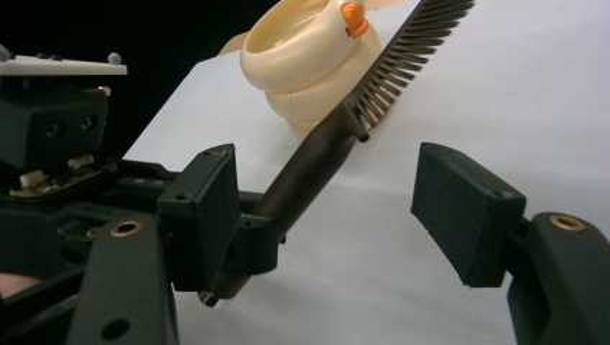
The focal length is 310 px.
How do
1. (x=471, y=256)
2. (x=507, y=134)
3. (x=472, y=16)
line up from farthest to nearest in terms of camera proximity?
(x=472, y=16) → (x=507, y=134) → (x=471, y=256)

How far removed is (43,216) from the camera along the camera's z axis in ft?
0.363

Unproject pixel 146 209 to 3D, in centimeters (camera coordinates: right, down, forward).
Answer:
(-8.1, 1.9, 15.9)

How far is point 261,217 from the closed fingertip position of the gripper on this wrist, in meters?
0.033

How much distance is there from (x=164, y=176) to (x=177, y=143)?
306mm

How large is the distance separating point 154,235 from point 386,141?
20.5 cm

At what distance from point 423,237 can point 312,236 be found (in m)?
0.078

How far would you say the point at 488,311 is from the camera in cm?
14.6

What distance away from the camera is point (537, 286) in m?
0.065

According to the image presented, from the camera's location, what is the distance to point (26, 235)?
0.111 meters

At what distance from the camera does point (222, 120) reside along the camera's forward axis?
16.48 inches

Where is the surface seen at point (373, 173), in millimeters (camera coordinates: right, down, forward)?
(51, 1, 233)

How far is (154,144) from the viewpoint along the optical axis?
0.497 m

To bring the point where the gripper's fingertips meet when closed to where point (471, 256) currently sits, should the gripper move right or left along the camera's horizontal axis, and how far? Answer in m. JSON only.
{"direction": "right", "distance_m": 0.033}

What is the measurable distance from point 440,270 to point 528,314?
4.21 inches

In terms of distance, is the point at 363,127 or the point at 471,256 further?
the point at 363,127

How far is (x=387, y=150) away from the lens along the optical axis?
9.39 inches

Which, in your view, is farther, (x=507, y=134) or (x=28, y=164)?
(x=507, y=134)

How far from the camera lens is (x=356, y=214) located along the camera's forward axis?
21.8 cm

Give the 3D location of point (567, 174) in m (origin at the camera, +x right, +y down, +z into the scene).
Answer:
(0.138, 0.001, 0.162)

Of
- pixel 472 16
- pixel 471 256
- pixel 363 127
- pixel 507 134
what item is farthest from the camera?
pixel 472 16

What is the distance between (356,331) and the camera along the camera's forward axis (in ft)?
0.567

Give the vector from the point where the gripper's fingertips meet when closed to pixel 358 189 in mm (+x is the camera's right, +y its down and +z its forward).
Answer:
(31, 6, 118)

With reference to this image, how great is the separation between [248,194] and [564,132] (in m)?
0.180

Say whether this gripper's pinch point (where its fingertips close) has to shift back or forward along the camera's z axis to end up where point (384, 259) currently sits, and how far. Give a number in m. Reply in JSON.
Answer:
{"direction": "forward", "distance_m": 0.076}

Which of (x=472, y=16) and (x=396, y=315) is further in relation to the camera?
(x=472, y=16)

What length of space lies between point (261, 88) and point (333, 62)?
0.184 feet
